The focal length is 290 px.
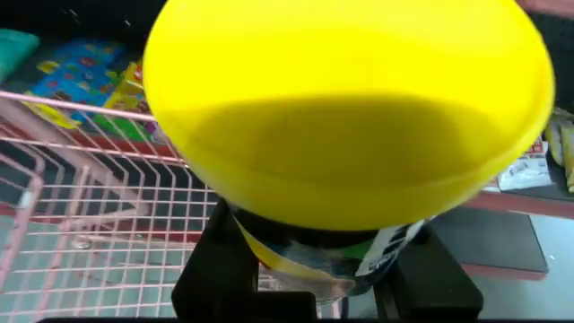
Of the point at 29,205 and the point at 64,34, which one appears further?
the point at 64,34

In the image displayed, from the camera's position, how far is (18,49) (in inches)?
22.69

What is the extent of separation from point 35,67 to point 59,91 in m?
0.11

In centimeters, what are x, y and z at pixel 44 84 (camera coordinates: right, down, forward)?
(-46.3, -16.0, 54.3)

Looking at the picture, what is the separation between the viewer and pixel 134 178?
575 mm

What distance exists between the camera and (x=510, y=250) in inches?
41.20

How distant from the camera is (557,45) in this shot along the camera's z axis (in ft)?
2.18

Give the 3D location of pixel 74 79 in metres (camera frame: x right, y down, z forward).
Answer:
(-0.424, -0.178, 0.568)

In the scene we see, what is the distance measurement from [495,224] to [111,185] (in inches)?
48.56

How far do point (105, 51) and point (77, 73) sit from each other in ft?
0.27

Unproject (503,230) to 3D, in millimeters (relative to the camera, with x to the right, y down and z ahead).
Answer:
(794, 226, 1077)

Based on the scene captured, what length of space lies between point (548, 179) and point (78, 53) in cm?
108.8

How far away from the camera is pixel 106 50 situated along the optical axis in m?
0.63

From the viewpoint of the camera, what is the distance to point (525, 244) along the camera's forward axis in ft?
3.50

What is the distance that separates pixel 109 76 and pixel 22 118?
0.941 ft

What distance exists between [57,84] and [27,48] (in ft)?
0.42

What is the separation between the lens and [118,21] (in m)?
0.62

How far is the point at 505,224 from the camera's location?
42.82 inches

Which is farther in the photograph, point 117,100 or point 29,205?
point 117,100

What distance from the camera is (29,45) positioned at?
0.59m
